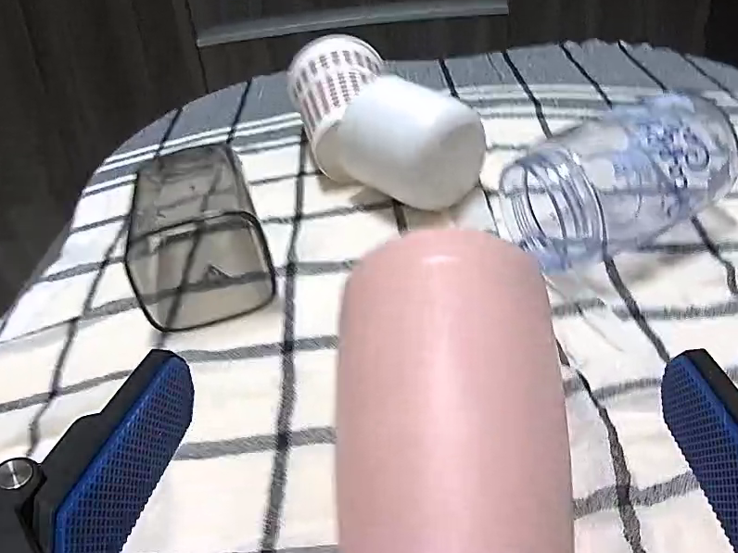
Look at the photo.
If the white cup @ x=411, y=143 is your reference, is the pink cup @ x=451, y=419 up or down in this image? Down
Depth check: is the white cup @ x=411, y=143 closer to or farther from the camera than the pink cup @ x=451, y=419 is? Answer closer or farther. Farther
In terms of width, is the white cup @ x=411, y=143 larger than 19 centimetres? No
